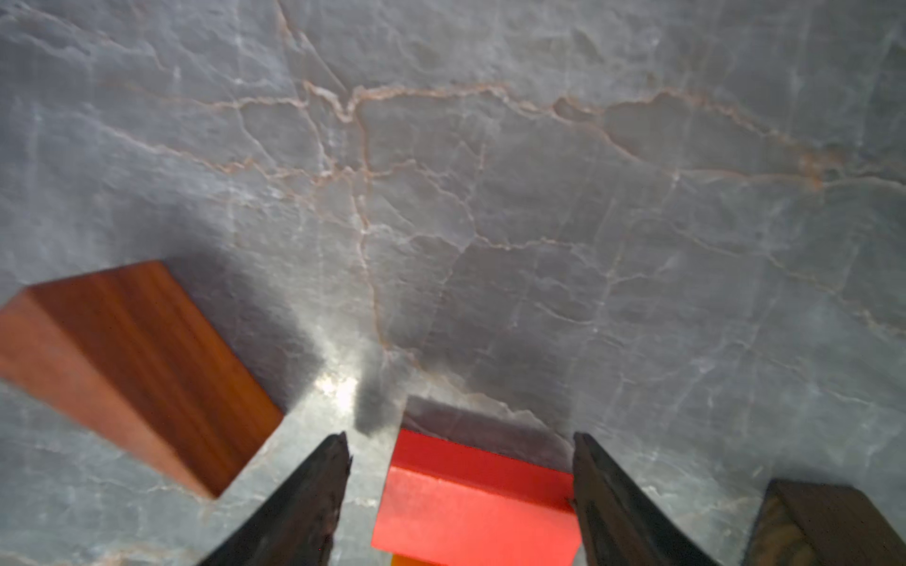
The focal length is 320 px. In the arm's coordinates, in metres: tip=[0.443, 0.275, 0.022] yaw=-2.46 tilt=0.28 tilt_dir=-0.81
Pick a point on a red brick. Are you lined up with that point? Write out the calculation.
Red brick: at (475, 510)
Spot straight below the gripper: (454, 458)
Gap right in the picture: about 0.005 m
Gap up in the picture: about -0.011 m
Picture right, in the arm's axes = (cos(yaw), sin(yaw)) = (cos(-2.46), sin(-2.46)) = (-0.777, -0.630)
Picture up, in the arm's axes = (-sin(yaw), cos(yaw)) = (0.630, -0.777)
Move = gap right * picture right + gap up * picture up = 0.005 * (-0.777, -0.630) + (-0.011) * (0.630, -0.777) = (-0.011, 0.005) m
Target = tip + move = (0.443, 0.275) + (-0.011, 0.005) = (0.432, 0.280) m
Distance to move = sqrt((-0.011)^2 + 0.005^2) = 0.012 m
Lined up (within 0.02 m)? 0.012 < 0.02, so yes
